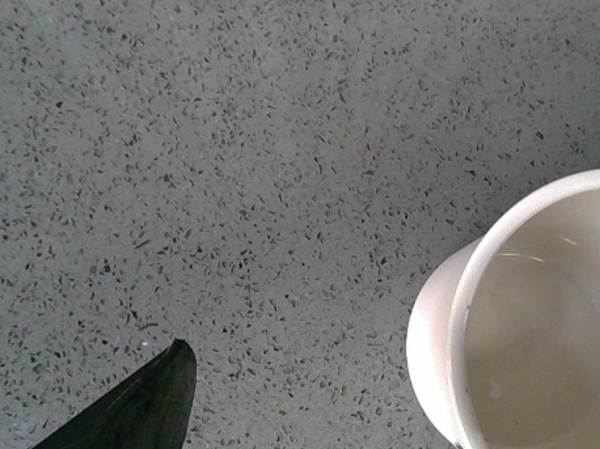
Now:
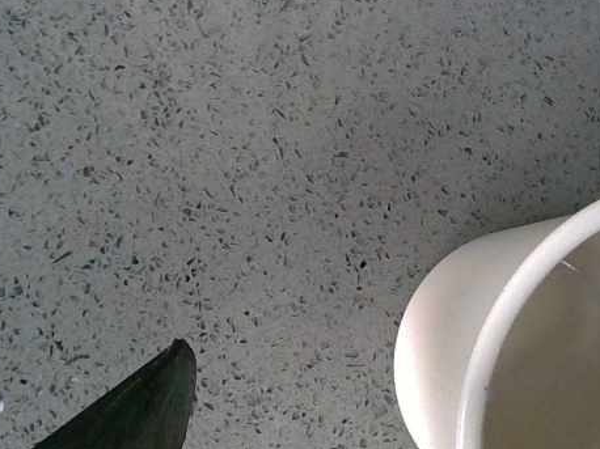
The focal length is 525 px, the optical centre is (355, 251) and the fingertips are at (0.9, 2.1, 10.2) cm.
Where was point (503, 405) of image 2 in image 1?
[497, 386]
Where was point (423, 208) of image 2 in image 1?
[434, 218]
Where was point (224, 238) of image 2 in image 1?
[271, 235]
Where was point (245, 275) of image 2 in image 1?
[287, 265]
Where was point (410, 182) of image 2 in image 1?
[424, 196]
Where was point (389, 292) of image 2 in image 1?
[404, 285]
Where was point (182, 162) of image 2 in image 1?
[242, 174]
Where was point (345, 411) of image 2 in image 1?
[364, 383]
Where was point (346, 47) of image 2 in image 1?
[375, 89]
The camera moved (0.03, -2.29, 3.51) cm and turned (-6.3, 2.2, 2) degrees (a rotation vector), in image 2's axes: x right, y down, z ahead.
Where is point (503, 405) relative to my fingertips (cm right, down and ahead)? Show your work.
Same point in image 1: (497, 386)
Lens distortion: small
With the camera's turn undone = (497, 386) rotated by (6.3, -2.2, -2) degrees = (476, 320)
Disparity in y = 320 − 405 = -85 px
Pixels from centre = 320 − 251 = 69 px
Depth = (focal length × move down − pixels from centre × move ahead) ÷ disparity = (525 × (-2.29) − 69 × 3.51) ÷ (-85) = (-1202.25 − 242.19) ÷ (-85) = -1444.44 ÷ (-85) = 17.0 cm
Right of the camera = (x − centre x) × depth ÷ focal length = (503 − 355) × 17.0 ÷ 525 = 4.8 cm
Down from the camera = (y − centre y) × depth ÷ focal length = (405 − 251) × 17.0 ÷ 525 = 5.0 cm
From the fingertips = (right, down, depth) − fingertips = (4.8, 5.0, 17.0) − (0.9, 2.1, 10.2) = (3.9, 2.9, 6.8) cm
Is that point where the fingertips would close? no
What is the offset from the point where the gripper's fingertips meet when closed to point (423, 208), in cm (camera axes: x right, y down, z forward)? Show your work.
Same point in image 1: (434, 218)
Lens distortion: small
With the camera's turn undone = (434, 218) rotated by (6.3, -2.2, -2) degrees = (412, 157)
Disparity in y = 157 − 208 = -51 px
Pixels from centre = 157 − 251 = -94 px
Depth = (focal length × move down − pixels from centre × move ahead) ÷ disparity = (525 × (-2.29) − (-94) × 3.51) ÷ (-51) = (-1202.25 − (-329.94)) ÷ (-51) = -872.31 ÷ (-51) = 17.1 cm
Right of the camera = (x − centre x) × depth ÷ focal length = (423 − 355) × 17.1 ÷ 525 = 2.2 cm
Down from the camera = (y − centre y) × depth ÷ focal length = (208 − 251) × 17.1 ÷ 525 = -1.4 cm
From the fingertips = (right, down, depth) − fingertips = (2.2, -1.4, 17.1) − (0.9, 2.1, 10.2) = (1.3, -3.5, 6.9) cm
Is that point where the fingertips would close? no
